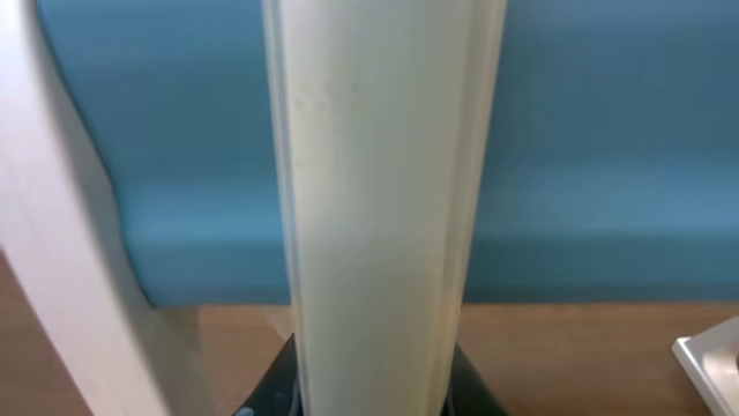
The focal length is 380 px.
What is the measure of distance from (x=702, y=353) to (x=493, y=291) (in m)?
0.276

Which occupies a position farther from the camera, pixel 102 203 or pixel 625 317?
pixel 625 317

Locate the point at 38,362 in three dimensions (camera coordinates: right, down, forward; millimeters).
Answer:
(-282, 131, 323)

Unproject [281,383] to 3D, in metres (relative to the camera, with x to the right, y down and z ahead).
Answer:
(-0.015, 0.029, 0.064)

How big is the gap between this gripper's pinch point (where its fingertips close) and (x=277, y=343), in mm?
244

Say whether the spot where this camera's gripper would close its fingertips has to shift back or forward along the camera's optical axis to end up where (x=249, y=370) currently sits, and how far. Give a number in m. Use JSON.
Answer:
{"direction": "forward", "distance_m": 0.201}

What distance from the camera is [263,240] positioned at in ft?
0.256

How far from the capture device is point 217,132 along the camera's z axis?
71 mm

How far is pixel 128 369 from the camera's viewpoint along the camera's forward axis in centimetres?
9.0

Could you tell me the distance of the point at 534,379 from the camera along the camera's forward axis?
276mm

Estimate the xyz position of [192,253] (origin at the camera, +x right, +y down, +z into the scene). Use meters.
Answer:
(-0.037, 0.009, 0.080)

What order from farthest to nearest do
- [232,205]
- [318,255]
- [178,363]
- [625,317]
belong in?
[625,317]
[178,363]
[232,205]
[318,255]

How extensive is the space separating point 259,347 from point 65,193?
0.274m

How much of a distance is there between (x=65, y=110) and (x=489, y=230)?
82mm

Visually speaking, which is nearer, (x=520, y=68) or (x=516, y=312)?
(x=520, y=68)

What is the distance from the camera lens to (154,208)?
7.8 cm

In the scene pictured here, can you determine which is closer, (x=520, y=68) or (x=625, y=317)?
(x=520, y=68)

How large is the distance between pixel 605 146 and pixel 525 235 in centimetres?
2.2

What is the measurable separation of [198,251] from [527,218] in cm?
6.8

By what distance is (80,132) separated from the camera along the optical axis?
0.070 meters

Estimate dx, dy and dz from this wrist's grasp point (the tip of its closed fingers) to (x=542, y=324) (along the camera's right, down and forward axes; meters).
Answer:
(0.144, 0.063, 0.211)

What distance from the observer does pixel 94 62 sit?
2.58 inches

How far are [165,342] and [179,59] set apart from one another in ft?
0.229

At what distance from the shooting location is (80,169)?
0.071 m

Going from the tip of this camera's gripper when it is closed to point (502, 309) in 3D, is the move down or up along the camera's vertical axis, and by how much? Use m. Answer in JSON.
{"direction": "down", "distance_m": 0.054}

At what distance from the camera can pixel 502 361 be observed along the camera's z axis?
0.289m

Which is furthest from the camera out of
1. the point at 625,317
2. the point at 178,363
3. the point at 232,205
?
the point at 625,317
